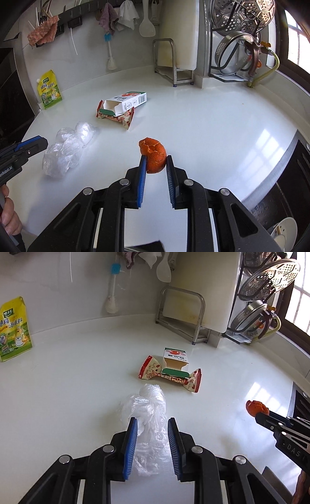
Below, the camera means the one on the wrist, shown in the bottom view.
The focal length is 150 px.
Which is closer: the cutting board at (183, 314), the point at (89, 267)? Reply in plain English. That's the point at (89, 267).
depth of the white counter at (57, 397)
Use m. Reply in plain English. Its depth is about 0.215 m.
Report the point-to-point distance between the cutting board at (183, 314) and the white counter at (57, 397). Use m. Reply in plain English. Around 0.449 m.
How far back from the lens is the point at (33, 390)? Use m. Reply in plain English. 0.214 m or so.
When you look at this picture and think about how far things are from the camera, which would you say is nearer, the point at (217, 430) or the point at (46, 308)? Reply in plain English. Closer: the point at (217, 430)
